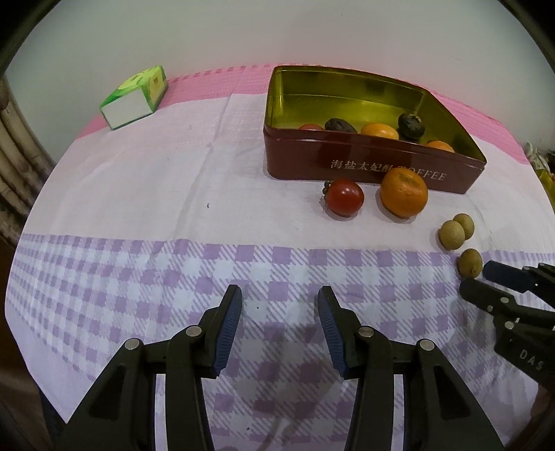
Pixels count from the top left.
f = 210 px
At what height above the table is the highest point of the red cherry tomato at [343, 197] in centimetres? ~2.3 centimeters
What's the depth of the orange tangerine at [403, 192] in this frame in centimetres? ~13.8 centimeters
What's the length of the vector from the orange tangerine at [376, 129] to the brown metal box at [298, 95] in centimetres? ~14.6 centimeters
